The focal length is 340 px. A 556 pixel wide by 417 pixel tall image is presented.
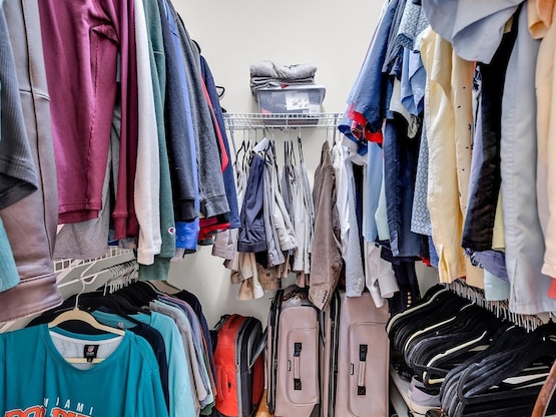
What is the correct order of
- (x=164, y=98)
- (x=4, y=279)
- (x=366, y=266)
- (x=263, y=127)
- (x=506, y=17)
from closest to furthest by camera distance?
(x=4, y=279) → (x=506, y=17) → (x=164, y=98) → (x=366, y=266) → (x=263, y=127)

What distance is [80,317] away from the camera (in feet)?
3.87

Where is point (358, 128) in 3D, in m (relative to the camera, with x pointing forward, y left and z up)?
(1.18, -0.28, 0.28)

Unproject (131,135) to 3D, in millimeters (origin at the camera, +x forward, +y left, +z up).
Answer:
(799, 336, 167)

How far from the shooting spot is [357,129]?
46.5 inches

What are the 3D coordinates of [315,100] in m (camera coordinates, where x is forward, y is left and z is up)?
(1.80, -0.20, 0.57)

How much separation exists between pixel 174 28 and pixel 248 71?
111cm

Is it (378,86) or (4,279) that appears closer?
(4,279)

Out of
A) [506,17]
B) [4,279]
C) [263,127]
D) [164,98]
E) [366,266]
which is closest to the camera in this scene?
[4,279]

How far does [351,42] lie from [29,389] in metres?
2.18

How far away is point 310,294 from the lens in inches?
67.4

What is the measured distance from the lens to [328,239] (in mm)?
1668

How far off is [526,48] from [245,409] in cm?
186

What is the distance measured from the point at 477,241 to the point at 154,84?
2.56ft

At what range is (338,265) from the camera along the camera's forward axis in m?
1.67

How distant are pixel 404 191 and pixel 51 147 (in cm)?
87

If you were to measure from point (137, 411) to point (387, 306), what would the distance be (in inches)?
47.1

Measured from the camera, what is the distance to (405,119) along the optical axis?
1001 millimetres

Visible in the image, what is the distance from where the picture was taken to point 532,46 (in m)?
0.53

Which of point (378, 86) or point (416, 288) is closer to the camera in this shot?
point (378, 86)

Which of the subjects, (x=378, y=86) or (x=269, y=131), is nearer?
(x=378, y=86)

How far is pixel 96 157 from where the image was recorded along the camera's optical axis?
740 mm

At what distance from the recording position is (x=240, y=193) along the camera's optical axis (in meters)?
1.75
